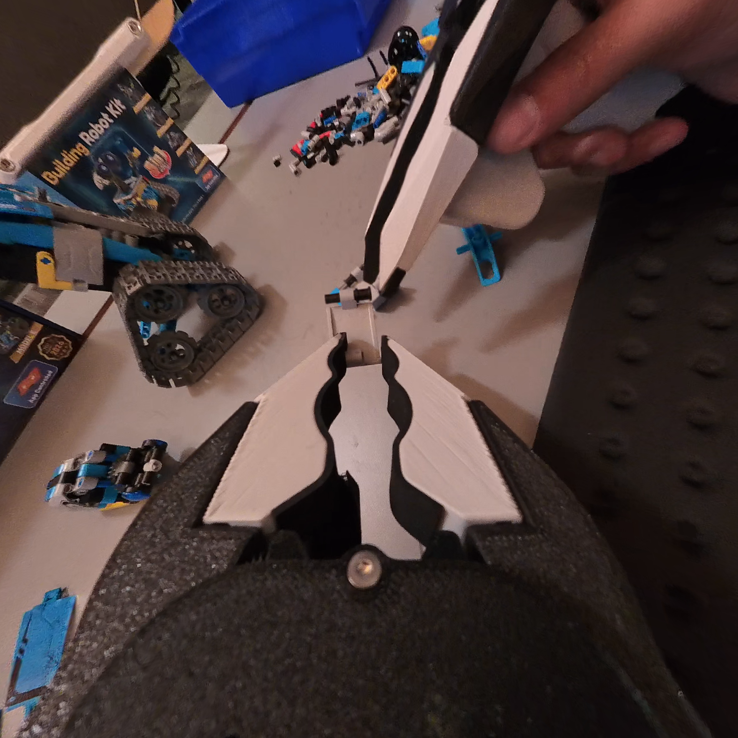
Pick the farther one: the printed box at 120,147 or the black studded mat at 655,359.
The printed box.
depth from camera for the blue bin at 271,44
40.9 centimetres.
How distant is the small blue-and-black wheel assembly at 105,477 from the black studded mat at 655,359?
32.2 centimetres.
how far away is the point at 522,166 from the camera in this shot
12.5 centimetres.
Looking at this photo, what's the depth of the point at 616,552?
11.0 centimetres.
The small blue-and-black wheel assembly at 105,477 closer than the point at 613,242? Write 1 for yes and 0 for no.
0
